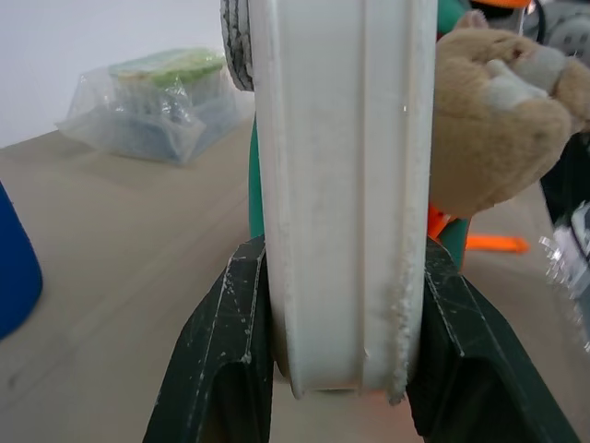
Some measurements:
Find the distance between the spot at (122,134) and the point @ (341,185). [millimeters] 558
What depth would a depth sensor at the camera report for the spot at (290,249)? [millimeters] 62
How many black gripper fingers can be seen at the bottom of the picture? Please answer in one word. Two
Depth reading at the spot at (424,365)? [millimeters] 64
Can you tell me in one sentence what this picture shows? A black two-fingered gripper holds a long, smooth white object above a beige surface, with a brown plush toy, a clear plastic package and a blue object around it.
